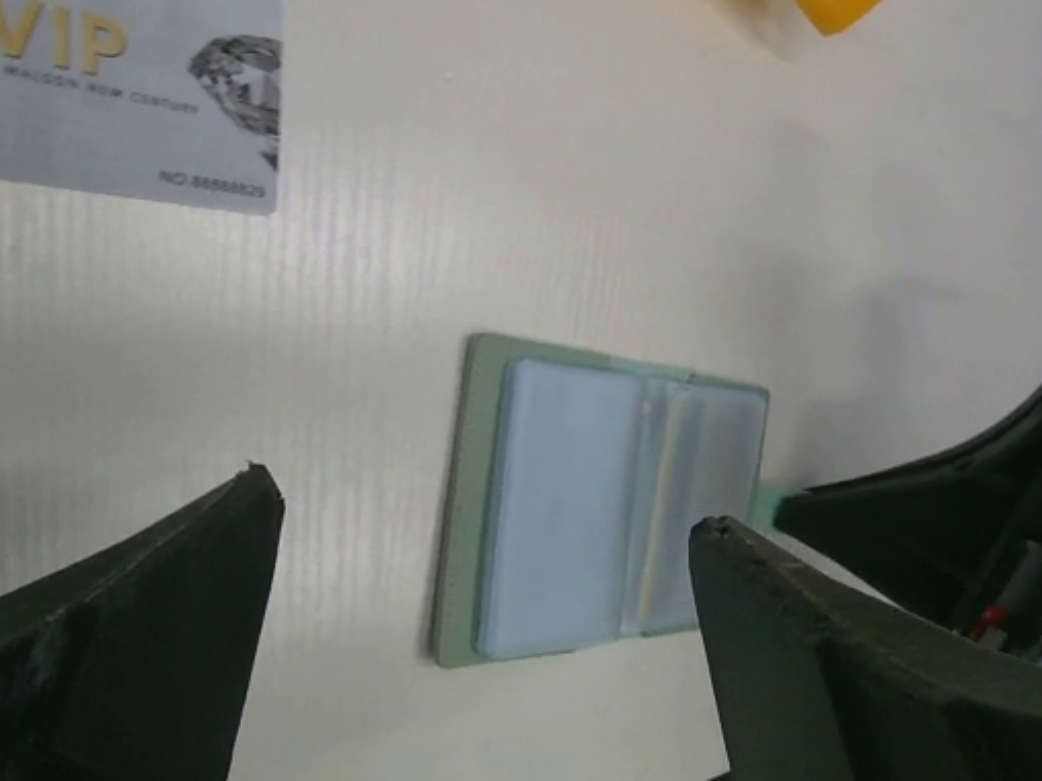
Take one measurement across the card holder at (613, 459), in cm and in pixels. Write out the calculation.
True size ≈ 9.7 cm
Edges: (603, 641), (637, 374)
Size in the image = √((637 - 603)² + (641 - 374)²) = 269 px
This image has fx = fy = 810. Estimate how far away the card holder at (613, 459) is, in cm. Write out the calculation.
Depth = focal length × true size / size in the image = 810 × 9.7 / 269 = 29.2 cm
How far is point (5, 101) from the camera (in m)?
0.162
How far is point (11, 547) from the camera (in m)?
0.173
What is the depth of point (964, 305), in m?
0.472
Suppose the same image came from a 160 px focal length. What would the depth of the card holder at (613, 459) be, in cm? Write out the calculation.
Depth = focal length × true size / size in the image = 160 × 9.7 / 269 = 5.8 cm
